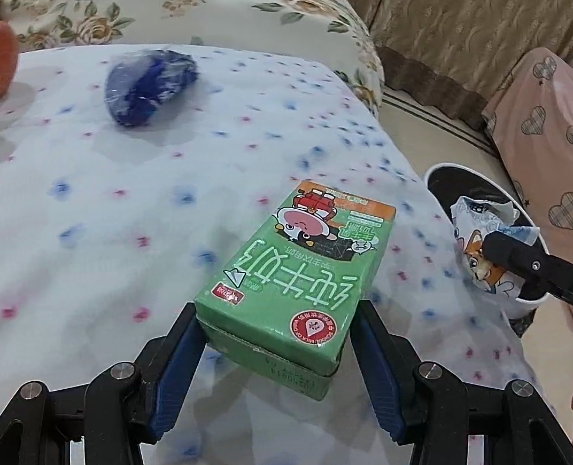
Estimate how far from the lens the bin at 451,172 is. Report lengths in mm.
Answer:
367
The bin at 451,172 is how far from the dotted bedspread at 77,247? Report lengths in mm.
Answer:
392
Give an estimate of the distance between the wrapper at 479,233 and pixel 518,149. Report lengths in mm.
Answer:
1839
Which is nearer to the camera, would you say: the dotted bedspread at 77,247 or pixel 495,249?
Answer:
dotted bedspread at 77,247
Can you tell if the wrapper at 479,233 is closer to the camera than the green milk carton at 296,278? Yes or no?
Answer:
No.
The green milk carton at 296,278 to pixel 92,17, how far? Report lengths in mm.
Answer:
1118
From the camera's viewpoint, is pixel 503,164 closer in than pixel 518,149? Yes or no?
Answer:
No.
